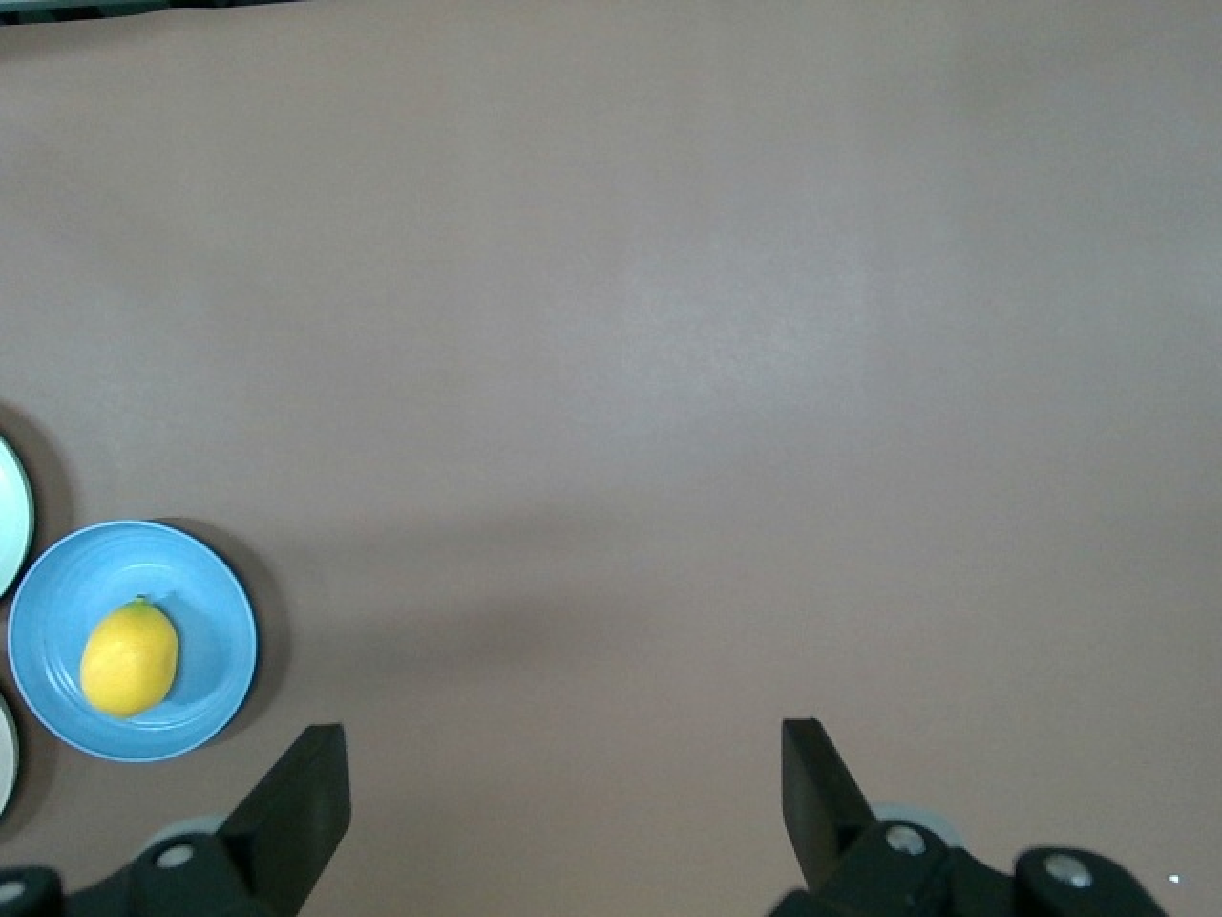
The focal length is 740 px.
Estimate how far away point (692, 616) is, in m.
0.617
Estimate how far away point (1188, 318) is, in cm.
60.3
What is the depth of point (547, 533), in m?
0.613
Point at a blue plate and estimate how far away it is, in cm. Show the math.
Position in the image: (107, 564)
Edges: (132, 522), (132, 761)
Apparent span = 761 - 522 = 239 px
Actual span ≈ 19.7 cm
Distance from the camera = focal length × actual span / apparent span = 740 × 19.7 / 239 = 61.0 cm
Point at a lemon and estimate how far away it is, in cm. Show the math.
Position in the image: (128, 663)
Edges: (95, 626), (165, 696)
Apparent span = √((165 - 95)² + (696 - 626)²) = 99 px
Actual span ≈ 7.5 cm
Distance from the camera = focal length × actual span / apparent span = 740 × 7.5 / 99 = 56.1 cm
